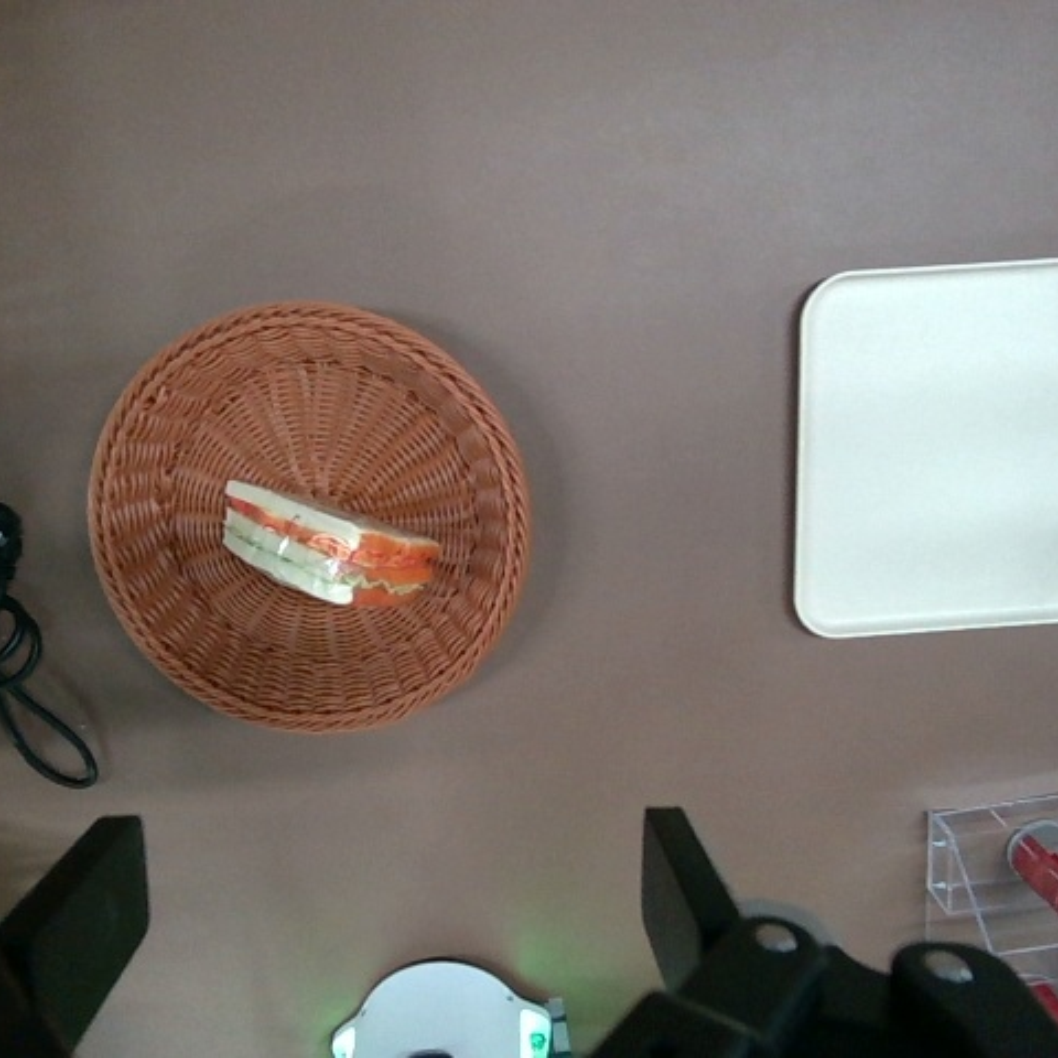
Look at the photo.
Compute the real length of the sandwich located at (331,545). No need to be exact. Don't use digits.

fourteen centimetres

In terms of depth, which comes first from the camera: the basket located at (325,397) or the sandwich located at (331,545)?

the sandwich

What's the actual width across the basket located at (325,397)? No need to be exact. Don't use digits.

twenty-nine centimetres

